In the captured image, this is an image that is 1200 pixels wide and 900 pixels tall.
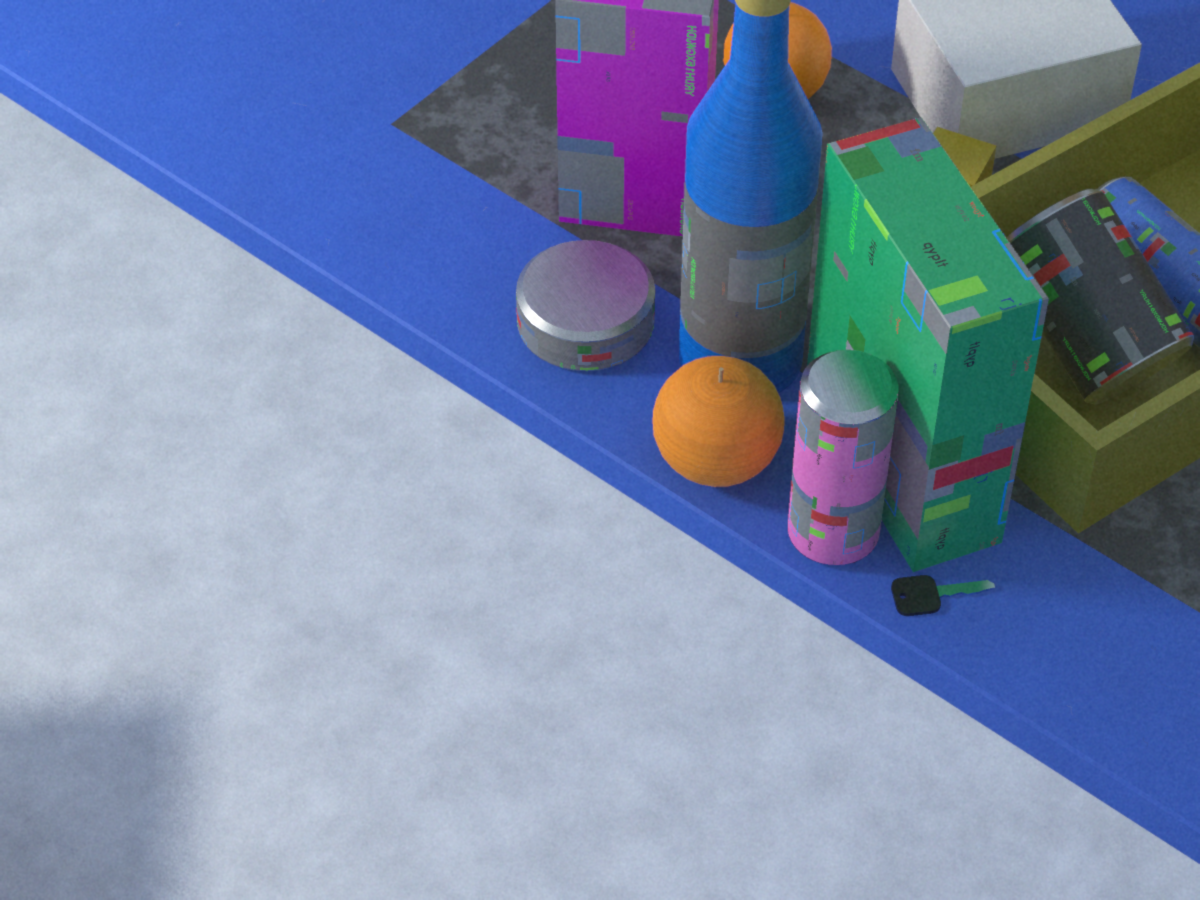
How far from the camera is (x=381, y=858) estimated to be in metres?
2.442

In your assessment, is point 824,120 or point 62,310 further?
point 62,310

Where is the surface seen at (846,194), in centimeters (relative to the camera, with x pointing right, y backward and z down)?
(13.4, -143.9, -13.9)

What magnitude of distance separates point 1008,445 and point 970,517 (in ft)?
0.191

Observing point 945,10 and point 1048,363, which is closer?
point 1048,363

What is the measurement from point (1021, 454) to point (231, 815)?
1150 millimetres

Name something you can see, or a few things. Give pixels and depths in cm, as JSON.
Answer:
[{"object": "box", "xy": [933, 330], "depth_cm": 137.7}]

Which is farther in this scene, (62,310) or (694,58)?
(62,310)

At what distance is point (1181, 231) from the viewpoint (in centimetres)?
161.3

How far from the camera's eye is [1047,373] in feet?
5.278

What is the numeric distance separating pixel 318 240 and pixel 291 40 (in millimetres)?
194

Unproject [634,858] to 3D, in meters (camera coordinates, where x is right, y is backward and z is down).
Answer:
(0.032, -2.442, 0.377)

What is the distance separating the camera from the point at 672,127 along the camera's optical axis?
161.5 centimetres

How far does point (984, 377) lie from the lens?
1.399 meters

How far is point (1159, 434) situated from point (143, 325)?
1.589 m

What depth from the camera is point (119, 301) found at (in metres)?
2.893

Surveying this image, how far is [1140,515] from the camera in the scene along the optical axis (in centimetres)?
154.2

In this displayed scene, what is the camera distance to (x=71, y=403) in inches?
110.18
